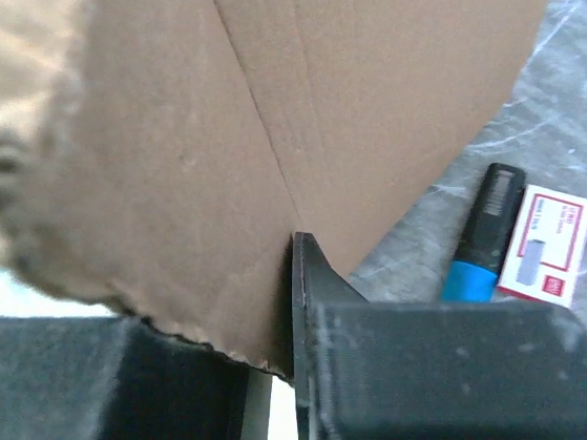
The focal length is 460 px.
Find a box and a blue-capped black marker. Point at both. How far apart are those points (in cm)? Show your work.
Box: at (541, 267), depth ≈ 25.7 cm
Blue-capped black marker: at (482, 248), depth ≈ 26.9 cm
Difference in the image plane ≈ 3.0 cm
Depth difference = 26.9 − 25.7 = 1.2 cm
Total distance = √(difference in the image plane² + depth difference²) = √(3.0² + 1.2²) = 3.2 cm
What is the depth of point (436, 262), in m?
0.287
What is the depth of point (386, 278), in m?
0.289
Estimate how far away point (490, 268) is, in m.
0.263
